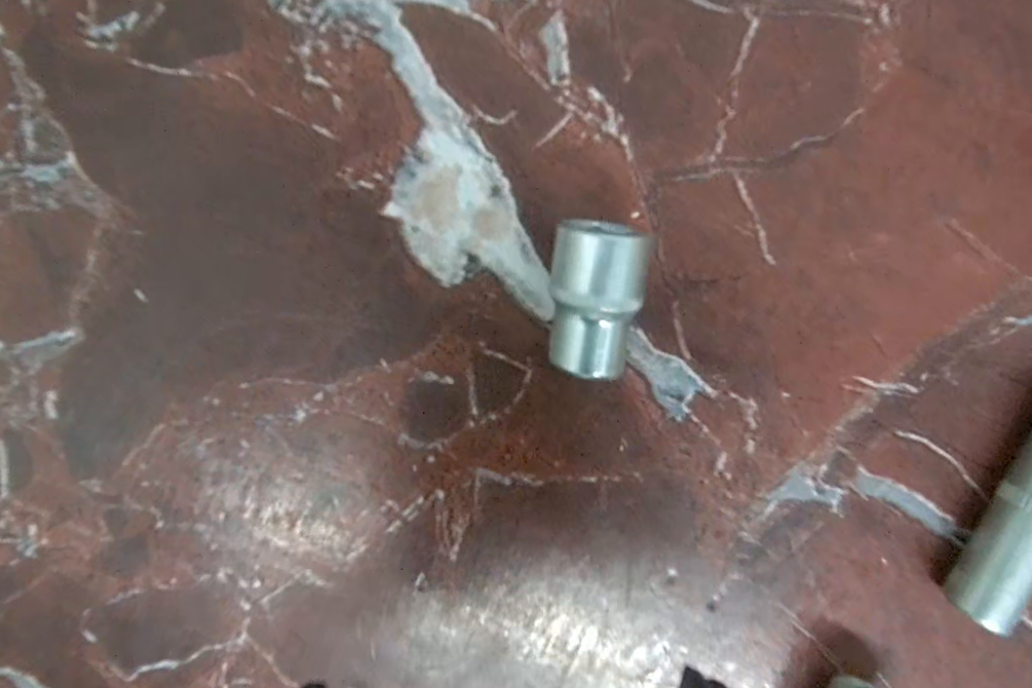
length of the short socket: 2.5 cm
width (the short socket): 1.5 cm
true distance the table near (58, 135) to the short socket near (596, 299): 9.6 cm
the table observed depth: 11.9 cm
